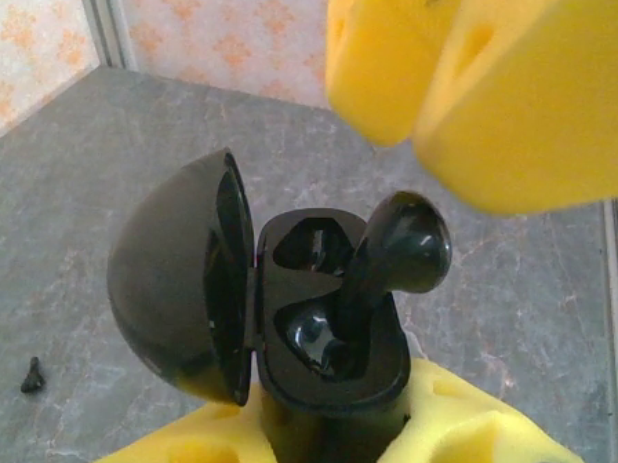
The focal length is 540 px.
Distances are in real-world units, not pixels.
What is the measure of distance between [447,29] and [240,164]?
0.558 metres

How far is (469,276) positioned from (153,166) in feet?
1.224

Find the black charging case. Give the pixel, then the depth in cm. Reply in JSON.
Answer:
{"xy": [301, 403], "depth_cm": 7.3}

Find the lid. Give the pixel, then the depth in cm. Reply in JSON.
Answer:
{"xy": [170, 270], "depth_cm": 6.9}

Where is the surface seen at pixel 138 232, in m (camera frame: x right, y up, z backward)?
(-0.023, 0.000, -0.075)

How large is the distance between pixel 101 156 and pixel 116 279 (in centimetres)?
62.2

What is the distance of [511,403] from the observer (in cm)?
42.2

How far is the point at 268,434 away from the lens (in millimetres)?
80

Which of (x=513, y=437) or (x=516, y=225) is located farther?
(x=516, y=225)

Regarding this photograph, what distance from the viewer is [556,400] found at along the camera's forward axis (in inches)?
16.68

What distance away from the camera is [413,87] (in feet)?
0.299

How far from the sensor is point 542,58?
0.047 metres

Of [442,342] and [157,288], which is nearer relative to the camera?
[157,288]

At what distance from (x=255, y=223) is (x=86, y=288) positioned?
0.564 ft

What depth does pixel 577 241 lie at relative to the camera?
0.546 m

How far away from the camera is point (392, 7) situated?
0.281 feet

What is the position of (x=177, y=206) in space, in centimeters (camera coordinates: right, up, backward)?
(-1.9, 0.4, -7.7)

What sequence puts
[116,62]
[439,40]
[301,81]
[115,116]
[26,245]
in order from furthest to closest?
[116,62], [301,81], [115,116], [26,245], [439,40]

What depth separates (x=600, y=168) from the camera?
0.178 ft
